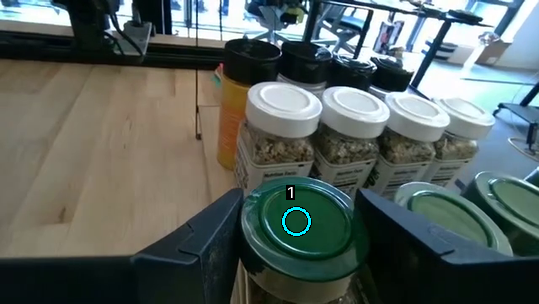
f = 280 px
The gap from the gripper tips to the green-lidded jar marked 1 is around 2 cm.
